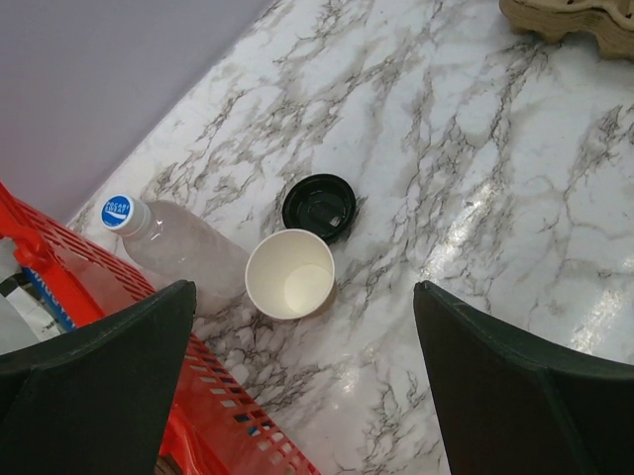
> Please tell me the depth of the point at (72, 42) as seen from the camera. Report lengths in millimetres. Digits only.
439
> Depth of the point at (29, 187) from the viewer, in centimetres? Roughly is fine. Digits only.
50
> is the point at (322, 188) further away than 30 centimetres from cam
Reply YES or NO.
YES.
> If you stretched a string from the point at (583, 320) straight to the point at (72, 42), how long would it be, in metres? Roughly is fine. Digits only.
0.63
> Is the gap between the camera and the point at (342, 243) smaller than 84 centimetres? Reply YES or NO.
YES.
